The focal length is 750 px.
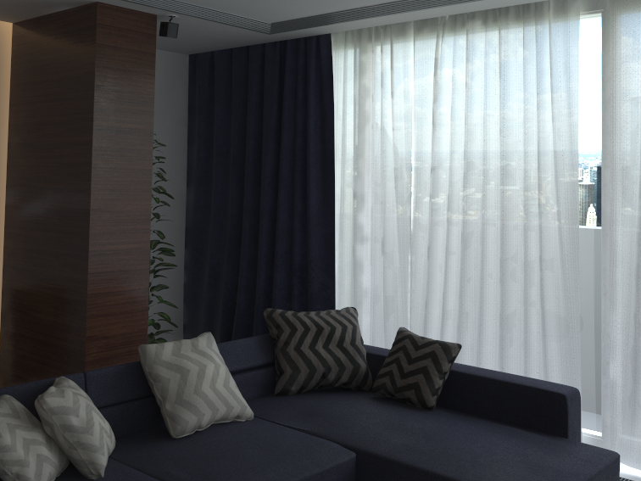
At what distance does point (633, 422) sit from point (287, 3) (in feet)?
9.77

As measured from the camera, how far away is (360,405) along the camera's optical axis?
13.2 ft

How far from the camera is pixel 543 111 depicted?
4370 mm

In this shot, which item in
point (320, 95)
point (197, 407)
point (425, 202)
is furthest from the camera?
point (320, 95)

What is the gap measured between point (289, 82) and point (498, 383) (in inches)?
106

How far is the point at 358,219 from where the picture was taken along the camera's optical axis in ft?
17.3

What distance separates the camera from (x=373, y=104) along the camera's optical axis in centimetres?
514

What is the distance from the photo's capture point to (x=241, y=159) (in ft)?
19.5

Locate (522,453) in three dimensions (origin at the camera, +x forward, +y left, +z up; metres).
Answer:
(3.47, -0.88, -0.92)

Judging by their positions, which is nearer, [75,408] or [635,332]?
[75,408]

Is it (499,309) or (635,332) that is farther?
(499,309)

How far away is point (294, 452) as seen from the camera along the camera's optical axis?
339cm

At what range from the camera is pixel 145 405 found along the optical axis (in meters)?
3.63

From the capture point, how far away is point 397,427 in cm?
370

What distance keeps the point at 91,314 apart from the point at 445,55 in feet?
8.97

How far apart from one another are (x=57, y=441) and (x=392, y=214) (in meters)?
2.80

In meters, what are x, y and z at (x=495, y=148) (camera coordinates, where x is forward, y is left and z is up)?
(4.65, -1.08, 0.57)

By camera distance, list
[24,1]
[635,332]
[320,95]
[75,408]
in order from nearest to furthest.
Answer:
[75,408], [635,332], [24,1], [320,95]

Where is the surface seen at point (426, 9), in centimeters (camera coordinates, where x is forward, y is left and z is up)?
(448, -65, 141)

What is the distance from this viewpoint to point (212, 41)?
18.5 ft

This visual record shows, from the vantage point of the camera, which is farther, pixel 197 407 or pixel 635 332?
pixel 635 332

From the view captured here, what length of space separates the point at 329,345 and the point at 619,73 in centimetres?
218

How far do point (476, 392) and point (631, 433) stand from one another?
0.84 metres
